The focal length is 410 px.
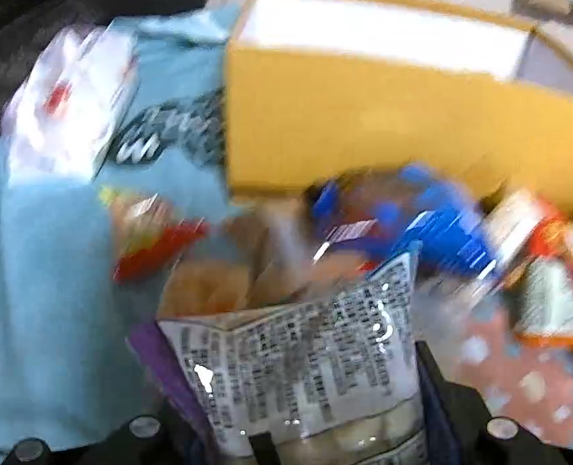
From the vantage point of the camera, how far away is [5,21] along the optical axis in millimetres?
315

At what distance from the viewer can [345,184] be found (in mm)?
231

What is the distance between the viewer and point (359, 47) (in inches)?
16.71

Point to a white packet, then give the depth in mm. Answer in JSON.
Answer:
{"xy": [75, 103], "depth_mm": 304}

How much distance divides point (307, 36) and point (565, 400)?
0.42 meters

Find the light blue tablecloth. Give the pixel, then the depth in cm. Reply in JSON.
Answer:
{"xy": [10, 328], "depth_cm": 20.2}

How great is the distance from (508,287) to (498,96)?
0.13 metres

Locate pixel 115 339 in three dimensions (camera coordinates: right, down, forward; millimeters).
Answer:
(-98, 59, 212)

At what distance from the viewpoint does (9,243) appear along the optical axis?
25.1 centimetres

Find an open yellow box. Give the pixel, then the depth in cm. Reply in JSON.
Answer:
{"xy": [422, 122], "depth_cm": 23.9}

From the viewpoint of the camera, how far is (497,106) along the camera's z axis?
22.4 cm

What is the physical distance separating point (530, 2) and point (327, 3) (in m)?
0.39

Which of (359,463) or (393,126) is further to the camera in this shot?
(393,126)

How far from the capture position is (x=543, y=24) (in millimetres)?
561

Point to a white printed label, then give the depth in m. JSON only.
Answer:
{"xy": [301, 376], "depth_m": 0.087}

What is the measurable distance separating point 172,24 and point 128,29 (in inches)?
2.35

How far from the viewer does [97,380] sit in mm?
193

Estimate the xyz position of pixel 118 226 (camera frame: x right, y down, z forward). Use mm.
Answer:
(-107, -4, 245)

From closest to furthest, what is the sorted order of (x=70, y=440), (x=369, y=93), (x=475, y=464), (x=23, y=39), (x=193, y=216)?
(x=475, y=464), (x=70, y=440), (x=369, y=93), (x=193, y=216), (x=23, y=39)

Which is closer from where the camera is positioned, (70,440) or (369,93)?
(70,440)

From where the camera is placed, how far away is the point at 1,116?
26.4 centimetres
